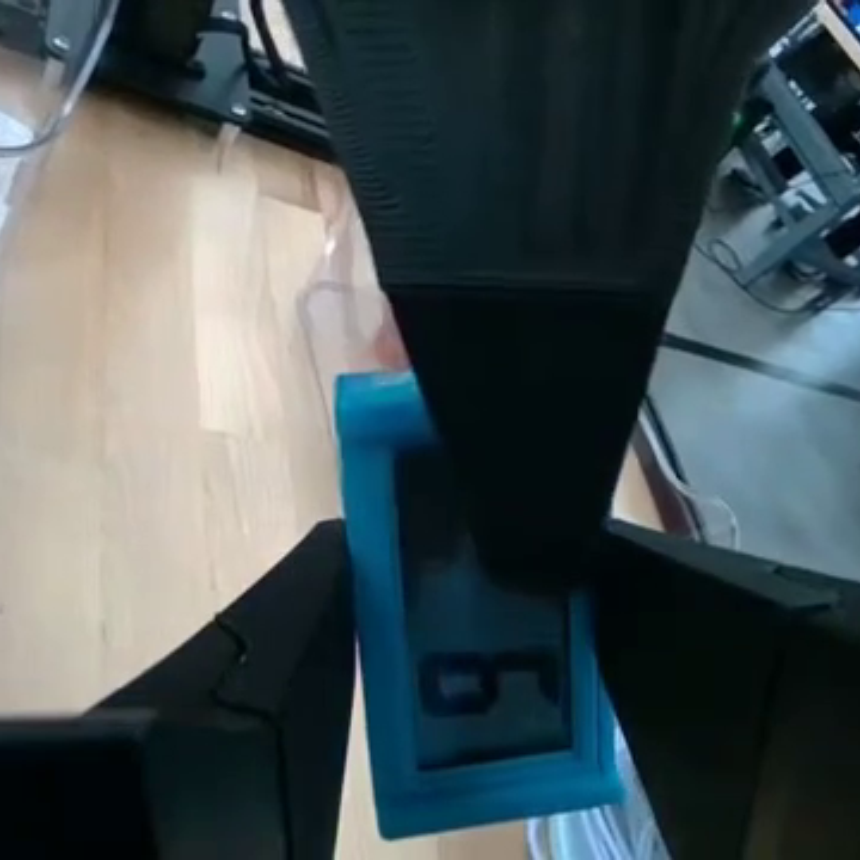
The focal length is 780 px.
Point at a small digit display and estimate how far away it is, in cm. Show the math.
Pixel: (486, 631)
Opposite edges: (407, 610), (554, 597)
Apparent span = √((554 - 407)² + (610 - 597)²) = 148 px
Actual span ≈ 1.9 cm
Distance from the camera = focal length × actual span / apparent span = 780 × 1.9 / 148 = 10.0 cm
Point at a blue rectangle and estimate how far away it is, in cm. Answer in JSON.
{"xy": [490, 720], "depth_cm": 10.2}
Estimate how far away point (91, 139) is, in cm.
44.7
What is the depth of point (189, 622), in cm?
32.8
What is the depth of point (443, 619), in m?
0.10
